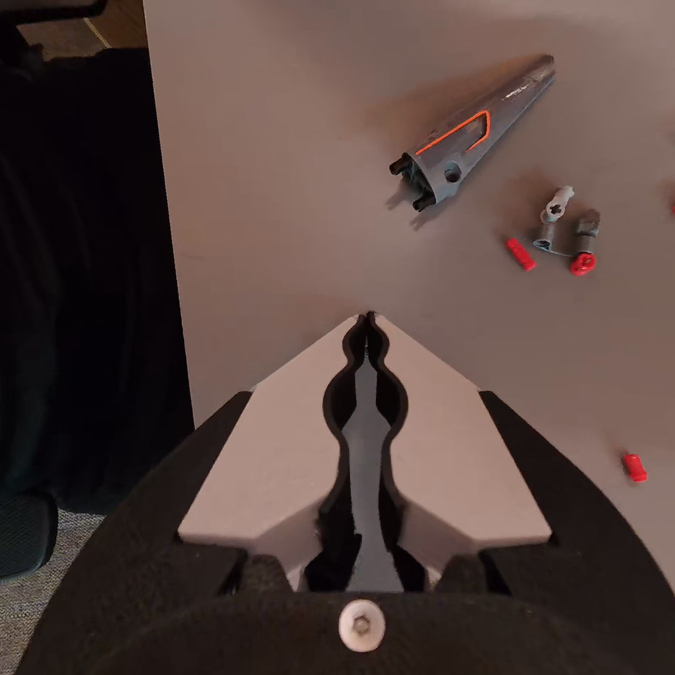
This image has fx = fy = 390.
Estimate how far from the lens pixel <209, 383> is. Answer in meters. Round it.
0.18

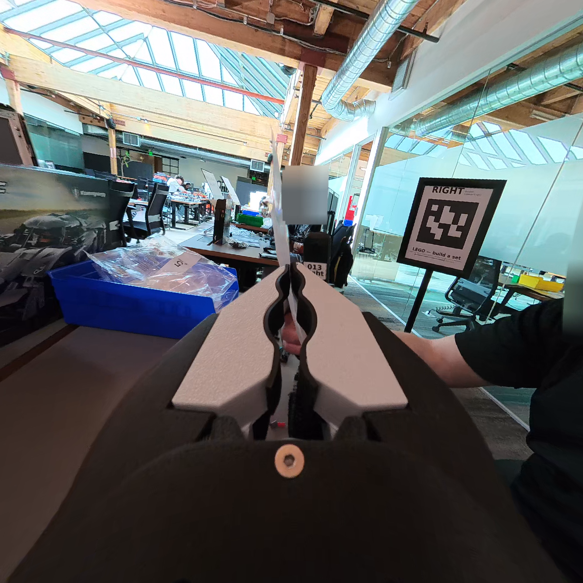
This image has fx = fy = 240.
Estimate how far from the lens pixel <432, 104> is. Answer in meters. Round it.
2.78

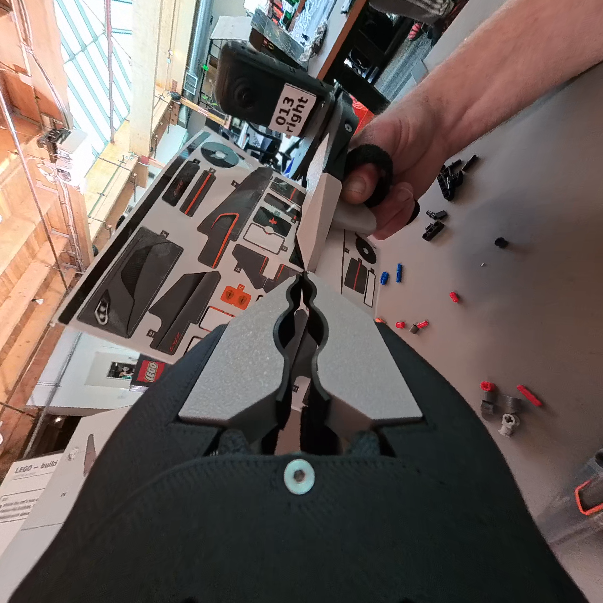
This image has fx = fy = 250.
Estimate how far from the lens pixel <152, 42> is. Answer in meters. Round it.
4.64

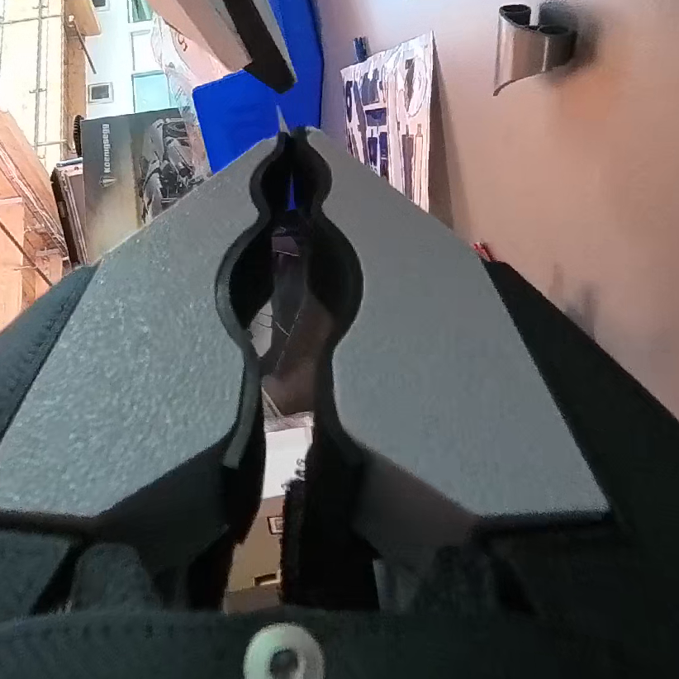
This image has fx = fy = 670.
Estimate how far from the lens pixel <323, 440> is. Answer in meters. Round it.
0.08

